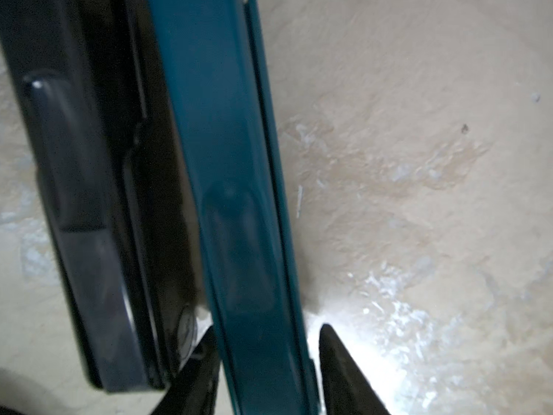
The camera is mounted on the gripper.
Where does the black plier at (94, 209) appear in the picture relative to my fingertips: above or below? above
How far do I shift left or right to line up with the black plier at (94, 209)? left: 47 mm
